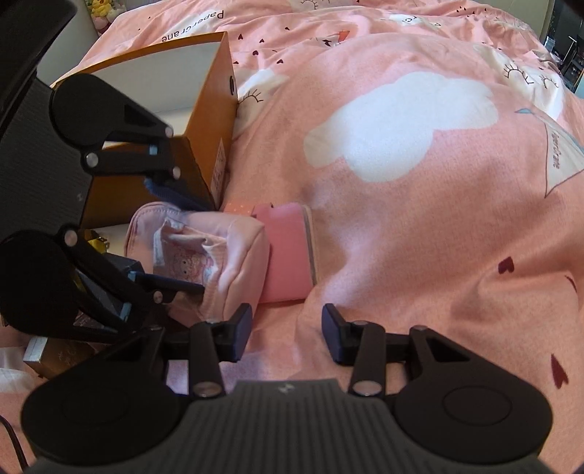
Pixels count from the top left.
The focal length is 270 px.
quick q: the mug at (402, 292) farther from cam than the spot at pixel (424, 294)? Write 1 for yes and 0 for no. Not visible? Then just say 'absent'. absent
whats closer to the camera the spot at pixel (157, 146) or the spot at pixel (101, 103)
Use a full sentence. Comparing the spot at pixel (157, 146) with the spot at pixel (101, 103), the nearer to the camera is the spot at pixel (101, 103).
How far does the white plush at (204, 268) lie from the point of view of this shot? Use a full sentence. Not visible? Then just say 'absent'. absent
